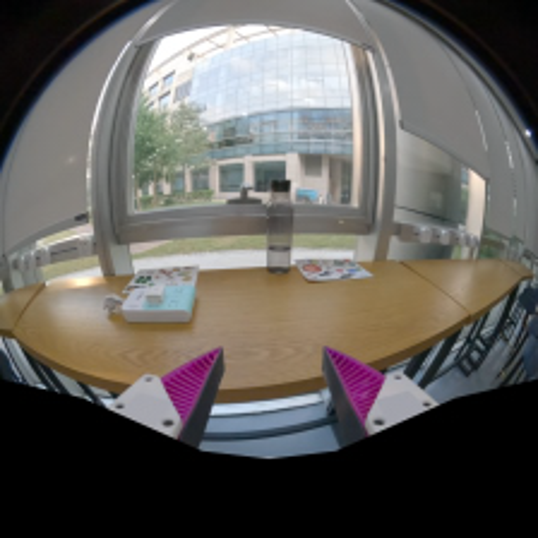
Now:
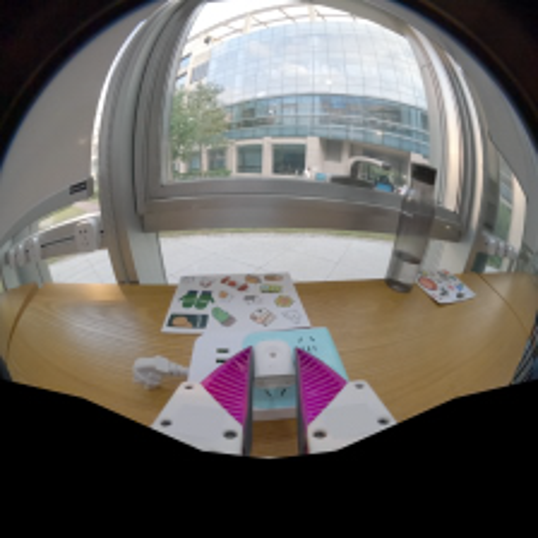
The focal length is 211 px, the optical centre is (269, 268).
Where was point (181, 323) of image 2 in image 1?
hidden
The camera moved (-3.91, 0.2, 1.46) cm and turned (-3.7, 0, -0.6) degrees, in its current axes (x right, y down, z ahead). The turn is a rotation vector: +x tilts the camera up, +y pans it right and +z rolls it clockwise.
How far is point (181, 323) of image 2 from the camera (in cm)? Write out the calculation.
Match in image 1: hidden, so can't triangulate
Depth ≈ 31.7 cm
